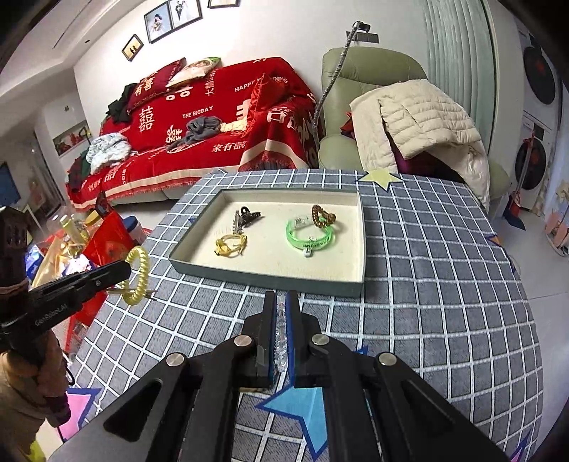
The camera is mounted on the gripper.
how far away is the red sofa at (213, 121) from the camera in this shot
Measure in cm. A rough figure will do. 136 centimetres
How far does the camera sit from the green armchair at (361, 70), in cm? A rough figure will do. 93 centimetres
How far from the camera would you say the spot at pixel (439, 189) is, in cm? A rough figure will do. 42 centimetres
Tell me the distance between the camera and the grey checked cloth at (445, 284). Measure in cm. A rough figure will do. 24 centimetres
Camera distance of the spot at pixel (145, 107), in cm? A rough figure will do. 154 centimetres
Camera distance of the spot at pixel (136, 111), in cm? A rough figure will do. 157 centimetres
